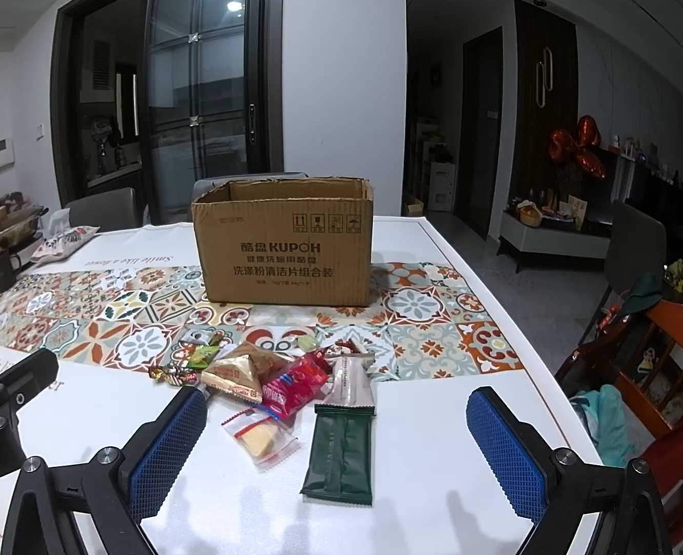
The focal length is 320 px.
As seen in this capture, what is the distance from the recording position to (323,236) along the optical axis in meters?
0.380

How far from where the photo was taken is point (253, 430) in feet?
0.780

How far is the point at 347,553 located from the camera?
15.4 cm

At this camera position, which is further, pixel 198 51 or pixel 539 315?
pixel 539 315

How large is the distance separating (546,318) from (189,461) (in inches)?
78.57

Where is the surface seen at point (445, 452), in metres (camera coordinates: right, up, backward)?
(0.090, -0.147, -0.229)

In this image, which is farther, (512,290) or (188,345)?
(512,290)

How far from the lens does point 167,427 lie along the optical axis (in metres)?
0.077

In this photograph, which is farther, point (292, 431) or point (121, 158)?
point (121, 158)

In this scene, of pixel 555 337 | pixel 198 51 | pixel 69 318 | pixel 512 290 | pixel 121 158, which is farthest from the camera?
pixel 121 158

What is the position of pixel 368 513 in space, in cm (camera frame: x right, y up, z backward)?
(2.0, -17.1, -18.3)

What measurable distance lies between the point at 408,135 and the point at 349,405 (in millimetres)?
1520

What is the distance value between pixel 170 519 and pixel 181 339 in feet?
0.765

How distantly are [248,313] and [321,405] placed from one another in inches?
7.87

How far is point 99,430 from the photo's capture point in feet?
0.724

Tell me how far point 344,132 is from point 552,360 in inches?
60.44

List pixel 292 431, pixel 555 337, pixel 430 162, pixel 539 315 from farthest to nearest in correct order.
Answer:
pixel 430 162, pixel 539 315, pixel 555 337, pixel 292 431

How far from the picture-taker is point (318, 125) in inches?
54.72

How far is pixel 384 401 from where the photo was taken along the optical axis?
11.19 inches

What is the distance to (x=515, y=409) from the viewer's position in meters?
0.264

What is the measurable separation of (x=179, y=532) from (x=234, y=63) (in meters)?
1.794

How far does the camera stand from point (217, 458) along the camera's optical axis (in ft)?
0.718

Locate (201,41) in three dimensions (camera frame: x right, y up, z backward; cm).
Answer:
(-73.4, 127.7, -121.7)
